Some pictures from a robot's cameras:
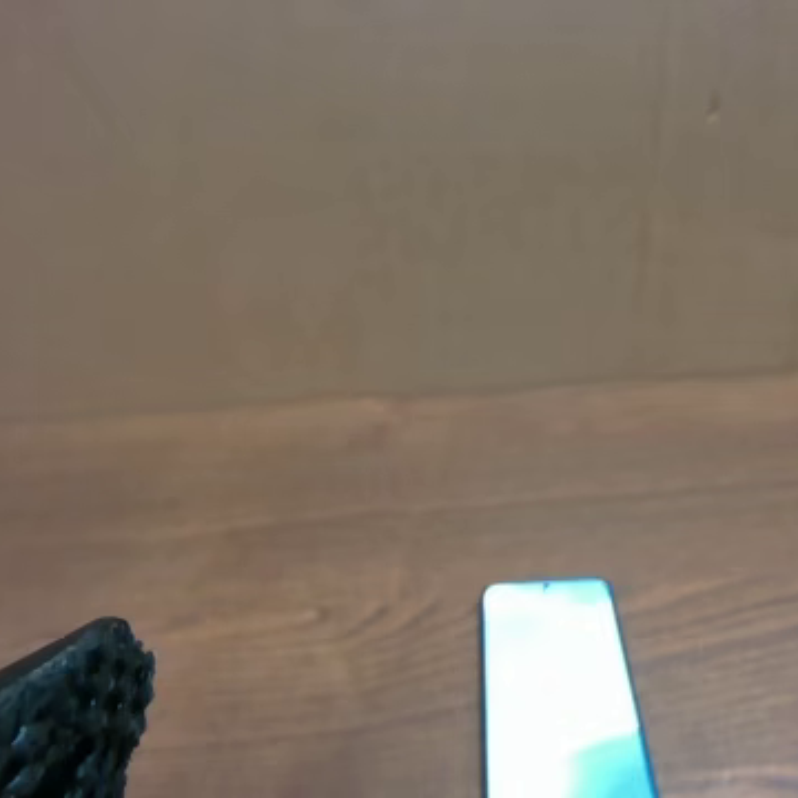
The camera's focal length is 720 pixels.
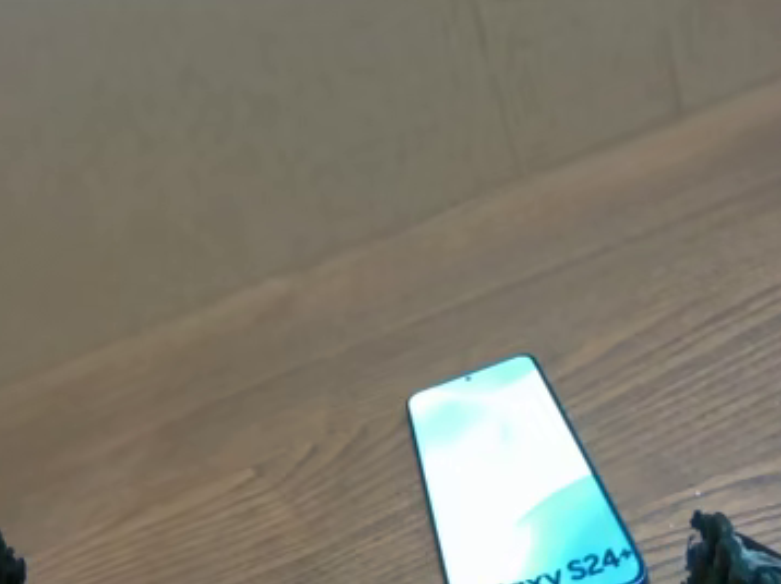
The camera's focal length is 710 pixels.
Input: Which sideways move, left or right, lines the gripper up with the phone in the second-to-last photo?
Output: right
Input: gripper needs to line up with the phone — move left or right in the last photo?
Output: right
